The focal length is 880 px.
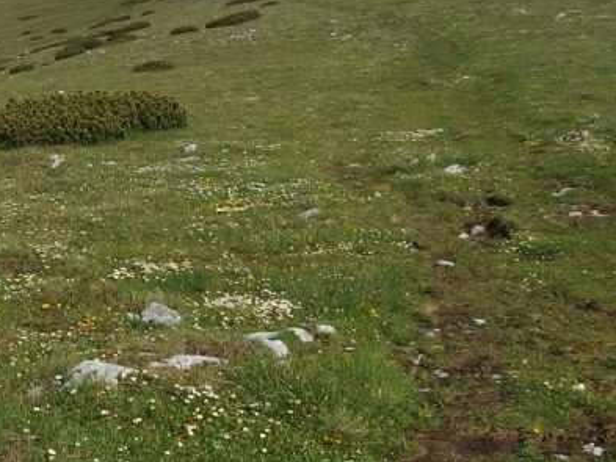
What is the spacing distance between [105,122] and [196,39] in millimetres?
23264

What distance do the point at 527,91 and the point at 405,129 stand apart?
24.7ft

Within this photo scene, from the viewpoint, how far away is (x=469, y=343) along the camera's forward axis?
645 inches

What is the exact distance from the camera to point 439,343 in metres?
16.3

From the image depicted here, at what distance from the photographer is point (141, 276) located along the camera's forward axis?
18937 millimetres

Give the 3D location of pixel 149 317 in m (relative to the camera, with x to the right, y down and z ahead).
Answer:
(-2.97, 1.60, 16.25)

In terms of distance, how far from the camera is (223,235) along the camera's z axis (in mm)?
22152

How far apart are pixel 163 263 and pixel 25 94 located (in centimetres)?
2749

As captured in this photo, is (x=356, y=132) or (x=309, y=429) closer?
(x=309, y=429)

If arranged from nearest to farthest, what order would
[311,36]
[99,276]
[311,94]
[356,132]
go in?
[99,276] < [356,132] < [311,94] < [311,36]

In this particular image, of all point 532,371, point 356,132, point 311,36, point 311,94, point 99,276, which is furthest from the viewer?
point 311,36

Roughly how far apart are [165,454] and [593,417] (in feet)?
20.5

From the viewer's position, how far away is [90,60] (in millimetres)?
54257

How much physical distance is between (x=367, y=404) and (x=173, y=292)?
6.19 meters

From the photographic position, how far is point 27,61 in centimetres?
5825

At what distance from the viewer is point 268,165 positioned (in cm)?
2933

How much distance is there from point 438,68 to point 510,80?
4.89 meters

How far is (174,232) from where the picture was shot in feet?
73.3

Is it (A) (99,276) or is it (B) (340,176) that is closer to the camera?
(A) (99,276)

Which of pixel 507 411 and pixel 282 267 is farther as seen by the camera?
pixel 282 267

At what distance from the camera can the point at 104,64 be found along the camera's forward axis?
51.4 metres

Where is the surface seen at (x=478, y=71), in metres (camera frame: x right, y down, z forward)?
(8.32, -7.90, 43.68)

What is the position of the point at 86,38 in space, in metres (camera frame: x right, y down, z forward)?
(-16.64, -14.50, 64.44)
